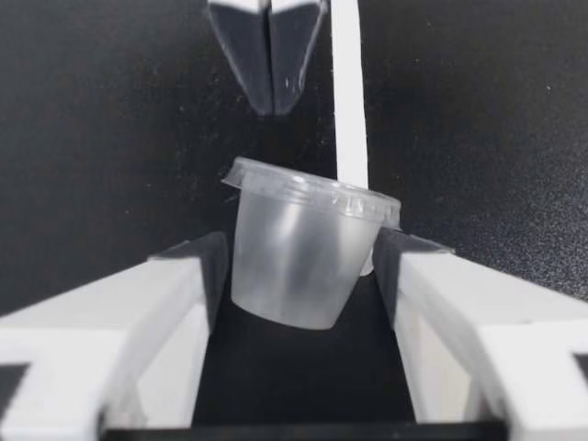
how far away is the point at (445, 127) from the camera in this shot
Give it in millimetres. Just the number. 175
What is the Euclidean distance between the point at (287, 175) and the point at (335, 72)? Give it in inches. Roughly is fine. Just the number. 3
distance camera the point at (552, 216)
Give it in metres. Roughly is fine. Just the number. 0.16
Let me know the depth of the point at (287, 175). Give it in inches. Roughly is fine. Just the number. 5
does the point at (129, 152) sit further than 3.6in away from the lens Yep
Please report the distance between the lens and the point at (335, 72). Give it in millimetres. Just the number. 183
